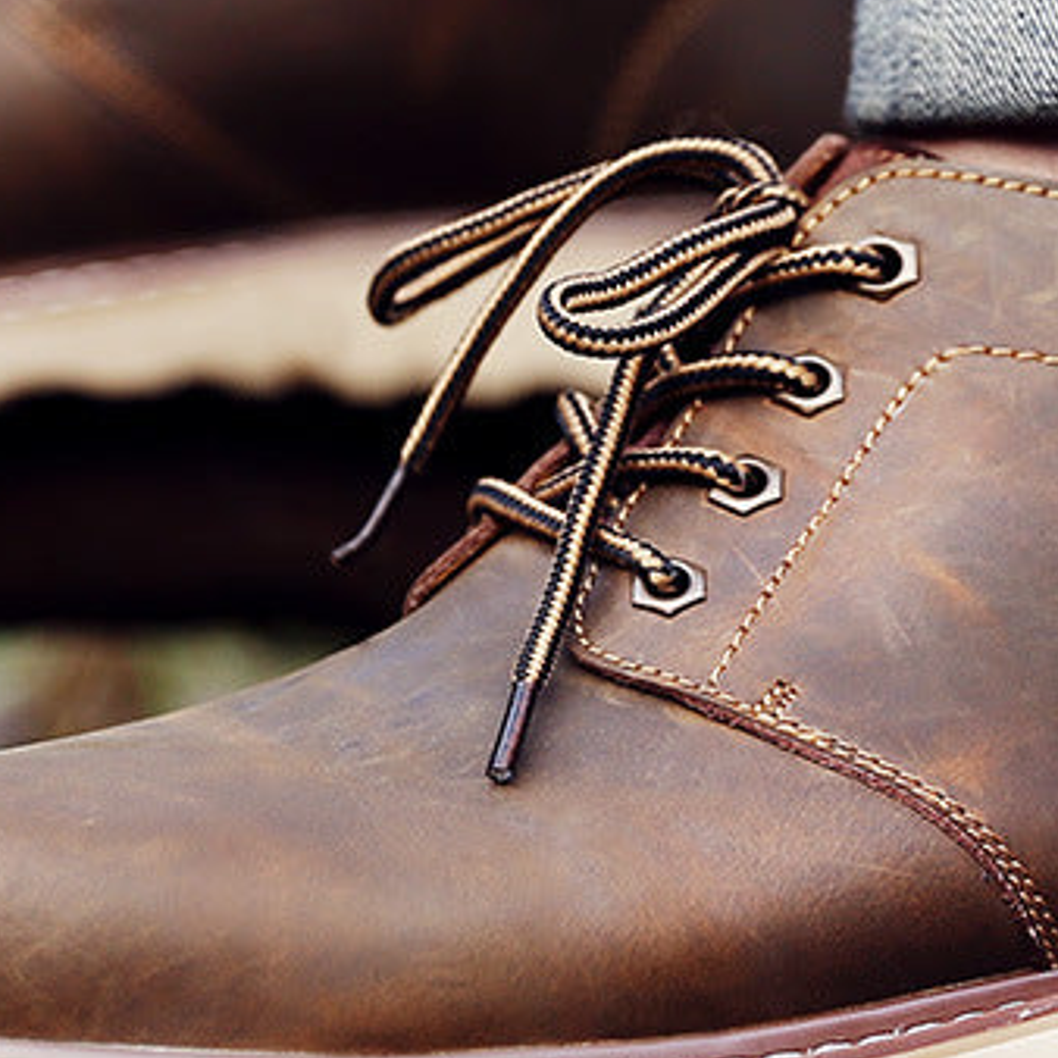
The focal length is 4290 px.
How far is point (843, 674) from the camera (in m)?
0.618
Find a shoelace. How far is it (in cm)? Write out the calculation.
Location: (636, 349)
Edges: (486, 768), (749, 142)
Size in the image = √((749 - 486)² + (768 - 142)²) = 679 px
Actual size ≈ 10.3 cm
Depth = focal length · actual size / size in the image = 4290 · 10.3 / 679 = 65.1 cm
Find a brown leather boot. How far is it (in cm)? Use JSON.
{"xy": [824, 755], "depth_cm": 61.3}
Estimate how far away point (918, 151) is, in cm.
66.3
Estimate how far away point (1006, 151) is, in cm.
65.2
